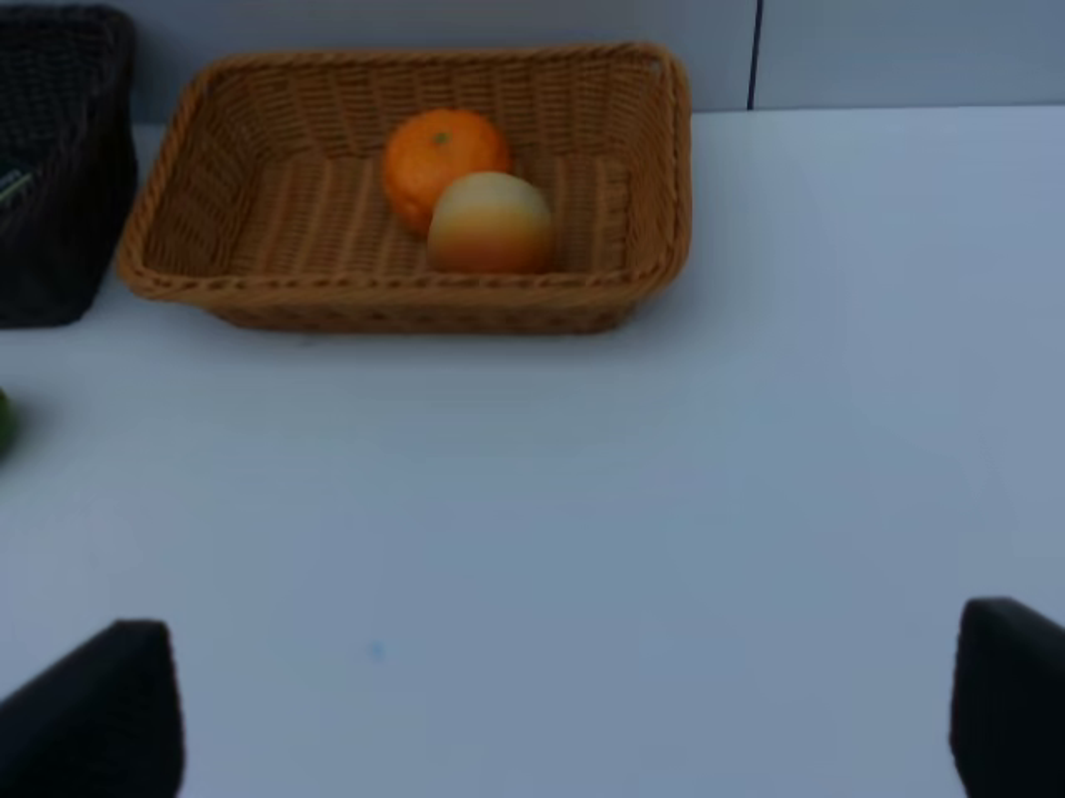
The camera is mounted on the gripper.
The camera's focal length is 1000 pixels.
Physically, the light tan basket is about 29.7 centimetres in length.
The camera is separated from the orange mandarin by 54.9 centimetres.
